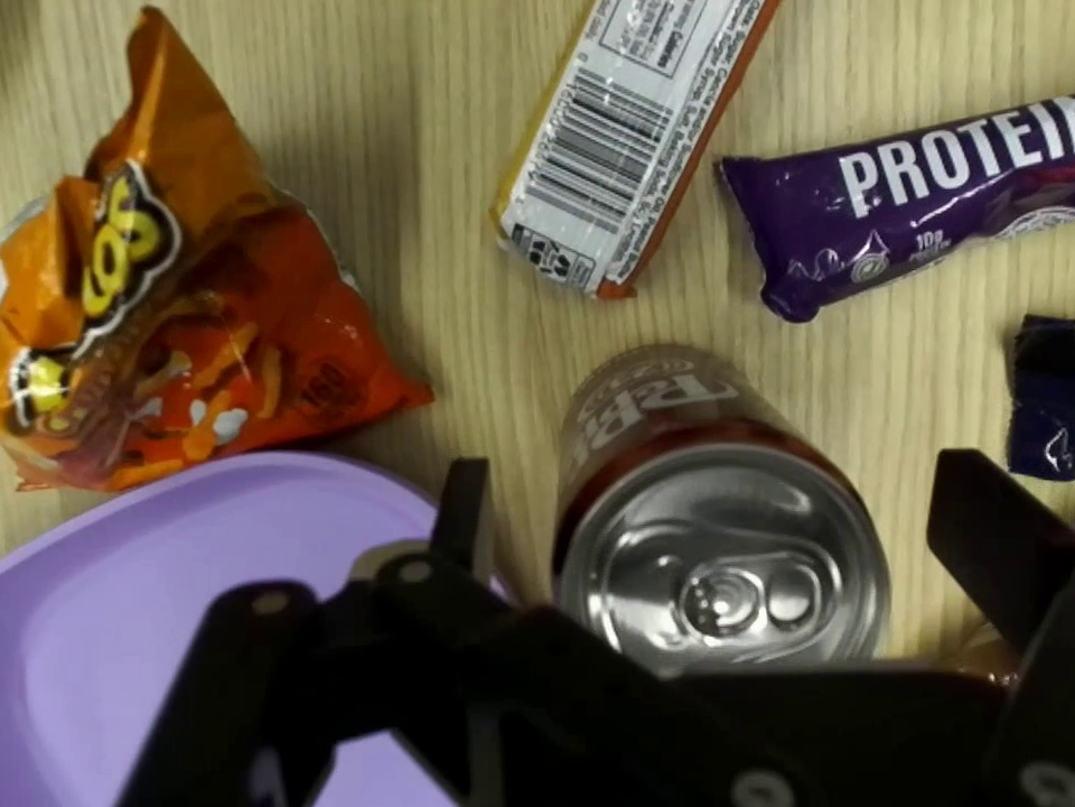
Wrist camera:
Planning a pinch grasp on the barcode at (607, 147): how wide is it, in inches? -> 1.0 inches
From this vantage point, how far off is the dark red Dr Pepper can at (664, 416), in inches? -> 6.3 inches
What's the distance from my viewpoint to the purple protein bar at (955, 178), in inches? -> 7.7 inches
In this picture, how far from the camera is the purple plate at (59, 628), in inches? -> 9.9 inches
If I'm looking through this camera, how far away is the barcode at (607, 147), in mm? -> 194 millimeters
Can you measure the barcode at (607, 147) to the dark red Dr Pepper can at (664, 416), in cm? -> 7.2 centimeters
